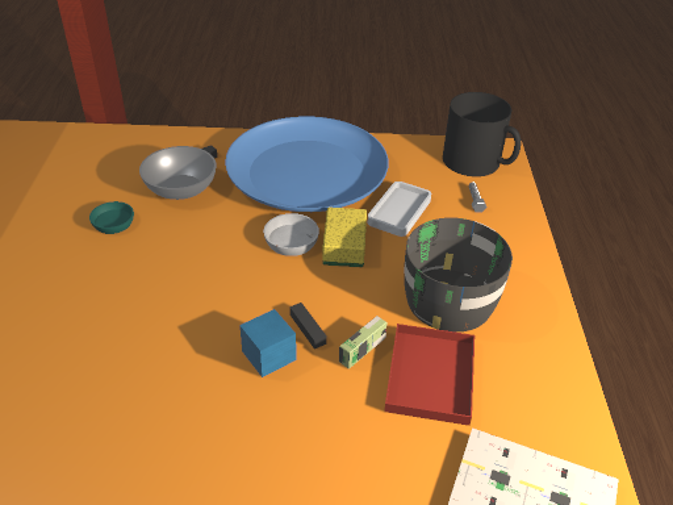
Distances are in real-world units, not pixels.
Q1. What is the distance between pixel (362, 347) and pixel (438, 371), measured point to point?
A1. About 9.3 cm

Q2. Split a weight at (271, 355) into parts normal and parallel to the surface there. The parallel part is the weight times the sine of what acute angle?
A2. About 90°

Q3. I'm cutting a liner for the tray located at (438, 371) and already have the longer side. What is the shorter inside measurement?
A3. About 9.0 cm

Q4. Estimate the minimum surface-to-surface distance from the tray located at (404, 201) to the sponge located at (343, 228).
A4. About 0.9 cm

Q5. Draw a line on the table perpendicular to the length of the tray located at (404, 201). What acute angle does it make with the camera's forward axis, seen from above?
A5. About 62°

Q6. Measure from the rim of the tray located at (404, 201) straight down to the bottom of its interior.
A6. About 1.0 cm

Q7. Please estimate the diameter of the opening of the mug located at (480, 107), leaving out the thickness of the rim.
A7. About 9.1 cm

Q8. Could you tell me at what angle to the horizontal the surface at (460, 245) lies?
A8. About 85°

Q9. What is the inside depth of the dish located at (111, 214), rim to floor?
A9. About 1.1 cm

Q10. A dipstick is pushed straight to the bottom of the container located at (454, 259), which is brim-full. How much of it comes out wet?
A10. About 8.2 cm

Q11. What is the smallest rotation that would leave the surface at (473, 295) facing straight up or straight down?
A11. About 89°

